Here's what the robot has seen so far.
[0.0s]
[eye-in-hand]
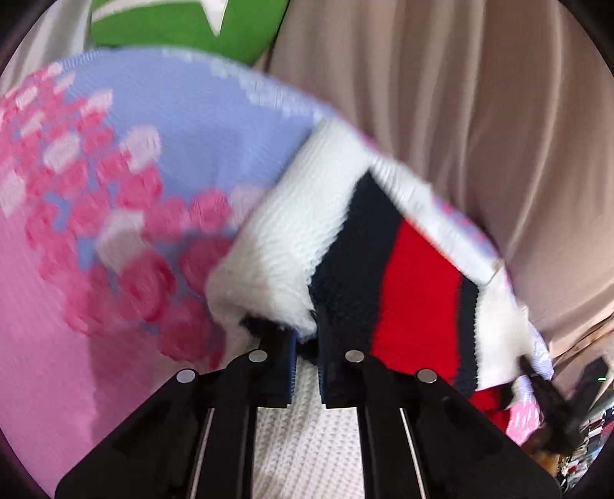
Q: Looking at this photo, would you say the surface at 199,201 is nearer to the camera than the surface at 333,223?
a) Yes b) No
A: a
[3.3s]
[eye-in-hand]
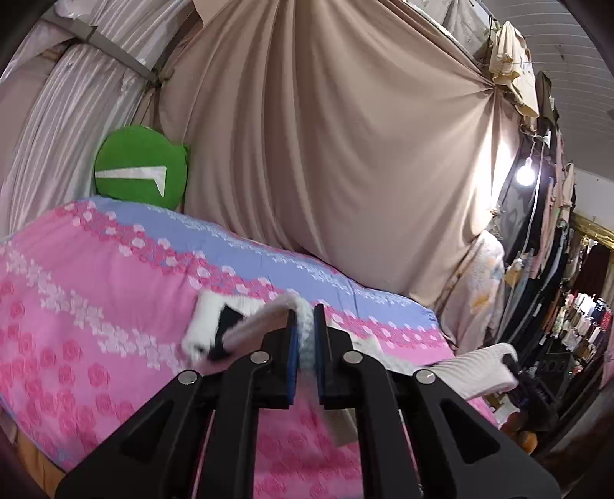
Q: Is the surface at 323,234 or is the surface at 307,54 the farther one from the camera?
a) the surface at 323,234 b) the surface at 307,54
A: a
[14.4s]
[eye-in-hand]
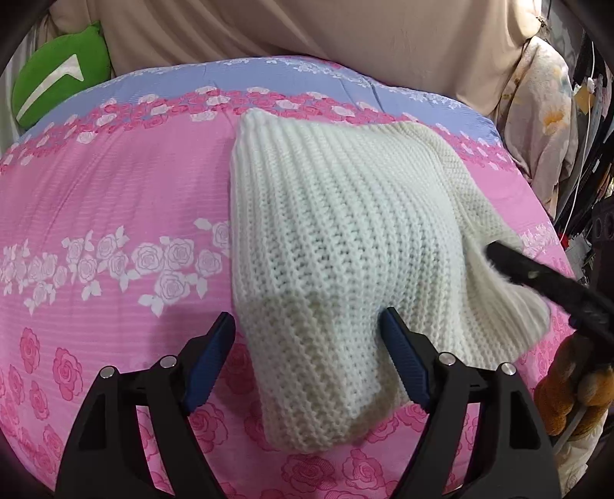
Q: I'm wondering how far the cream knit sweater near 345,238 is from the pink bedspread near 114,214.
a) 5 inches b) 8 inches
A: b
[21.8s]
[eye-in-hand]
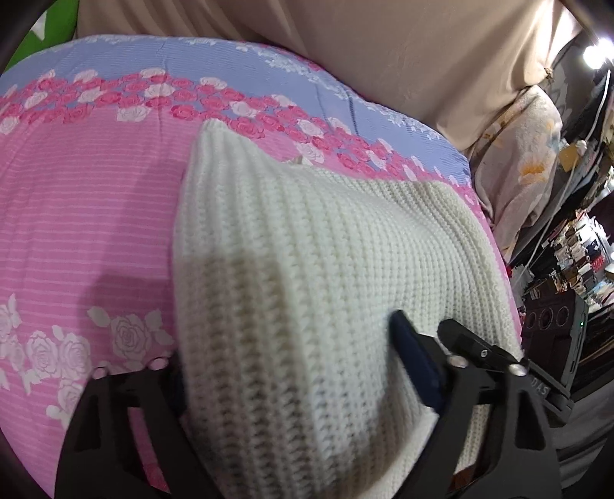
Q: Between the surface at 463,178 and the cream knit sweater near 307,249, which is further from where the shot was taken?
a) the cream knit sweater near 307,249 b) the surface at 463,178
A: b
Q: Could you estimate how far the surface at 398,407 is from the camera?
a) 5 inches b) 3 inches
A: b
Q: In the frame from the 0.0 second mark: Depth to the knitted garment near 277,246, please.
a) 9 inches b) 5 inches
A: b
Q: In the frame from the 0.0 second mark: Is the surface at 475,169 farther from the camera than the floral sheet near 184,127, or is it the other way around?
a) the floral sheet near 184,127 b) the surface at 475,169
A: b
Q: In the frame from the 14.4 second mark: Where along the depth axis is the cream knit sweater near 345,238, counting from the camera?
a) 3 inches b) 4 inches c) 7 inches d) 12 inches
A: b
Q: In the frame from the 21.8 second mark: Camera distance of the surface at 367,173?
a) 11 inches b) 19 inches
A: a
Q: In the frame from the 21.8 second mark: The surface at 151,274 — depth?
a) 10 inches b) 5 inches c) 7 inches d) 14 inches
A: b
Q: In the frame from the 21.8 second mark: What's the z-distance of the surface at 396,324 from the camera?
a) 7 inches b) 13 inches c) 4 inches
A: c
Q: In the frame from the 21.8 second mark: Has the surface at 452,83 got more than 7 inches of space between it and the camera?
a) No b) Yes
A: b
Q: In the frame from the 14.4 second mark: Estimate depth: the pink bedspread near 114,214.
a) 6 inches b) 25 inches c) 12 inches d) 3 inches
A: a
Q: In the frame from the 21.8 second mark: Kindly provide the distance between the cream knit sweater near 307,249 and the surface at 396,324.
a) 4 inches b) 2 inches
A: b
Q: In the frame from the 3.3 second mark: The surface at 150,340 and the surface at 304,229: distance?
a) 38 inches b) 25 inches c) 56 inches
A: b
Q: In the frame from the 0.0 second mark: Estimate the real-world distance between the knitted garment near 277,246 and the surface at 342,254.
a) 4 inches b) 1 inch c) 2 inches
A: c
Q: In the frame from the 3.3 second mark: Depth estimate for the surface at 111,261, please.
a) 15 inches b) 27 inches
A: a
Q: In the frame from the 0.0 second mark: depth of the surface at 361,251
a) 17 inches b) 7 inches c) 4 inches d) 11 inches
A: b
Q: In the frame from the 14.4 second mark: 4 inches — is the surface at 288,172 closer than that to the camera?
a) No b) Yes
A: a
